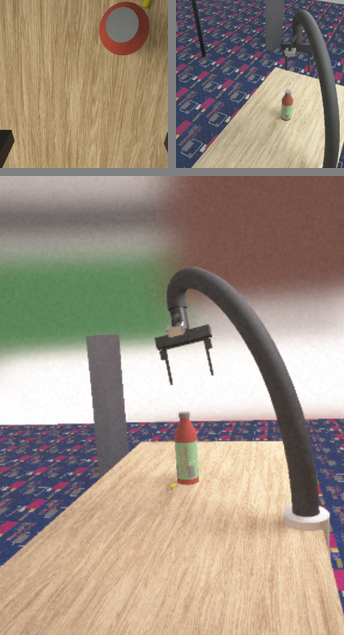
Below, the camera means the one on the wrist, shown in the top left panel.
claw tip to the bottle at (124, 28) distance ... 0.107m.
